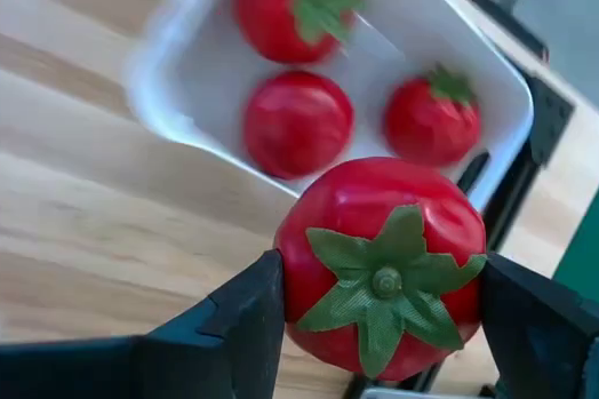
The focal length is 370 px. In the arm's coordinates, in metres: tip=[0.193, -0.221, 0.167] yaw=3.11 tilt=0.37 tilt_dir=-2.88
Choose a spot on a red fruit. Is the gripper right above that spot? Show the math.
Red fruit: at (381, 271)
Going straight down, the gripper lands at: (390, 266)
Error right in the image: about -0.010 m
Error up in the image: about 0.007 m
Image right, in the arm's axes = (cos(yaw), sin(yaw)) = (cos(3.11), sin(3.11)) = (-1.000, 0.032)
Image up, in the arm's axes = (-sin(yaw), cos(yaw)) = (-0.032, -1.000)
Move = error right * image right + error up * image up = -0.010 * (-1.000, 0.032) + 0.007 * (-0.032, -1.000) = (0.010, -0.007) m
New position = tip + move = (0.193, -0.221) + (0.010, -0.007) = (0.203, -0.228) m
Length of the move = sqrt(0.010^2 + (-0.007)^2) = 0.012 m
Lined up (within 0.02 m)? 0.012 < 0.02, so yes
